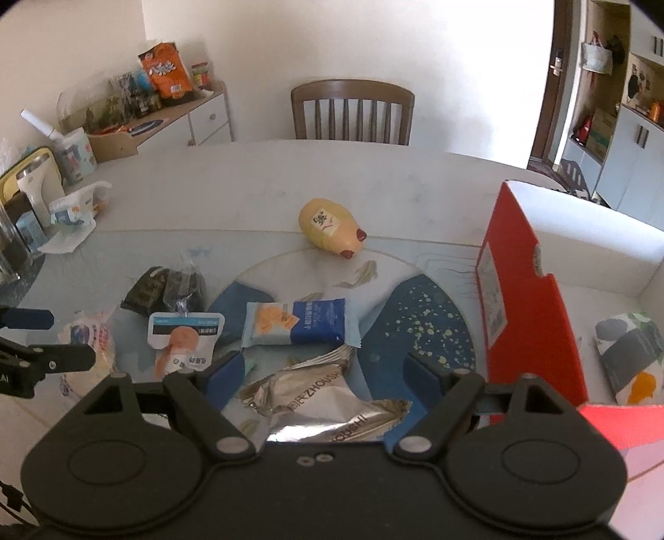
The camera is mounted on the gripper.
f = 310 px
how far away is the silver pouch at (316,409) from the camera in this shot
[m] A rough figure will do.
0.17 m

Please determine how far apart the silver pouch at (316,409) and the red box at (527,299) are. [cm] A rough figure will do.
16 cm

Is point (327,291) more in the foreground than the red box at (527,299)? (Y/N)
N

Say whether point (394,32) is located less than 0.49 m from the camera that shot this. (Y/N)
N

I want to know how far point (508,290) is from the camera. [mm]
212 mm

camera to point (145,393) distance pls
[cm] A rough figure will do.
8 cm

